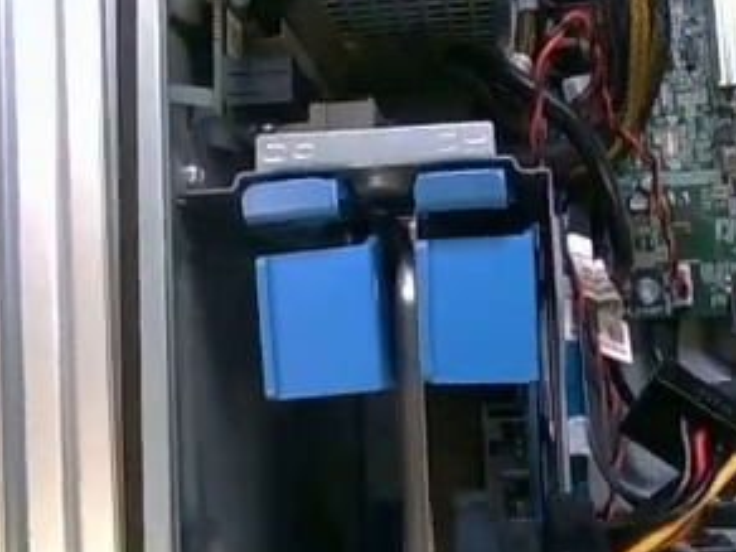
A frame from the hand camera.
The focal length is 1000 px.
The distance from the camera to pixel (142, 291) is 18 centimeters.
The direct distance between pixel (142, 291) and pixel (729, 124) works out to 21 centimeters.
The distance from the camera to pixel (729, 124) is 31 centimeters.
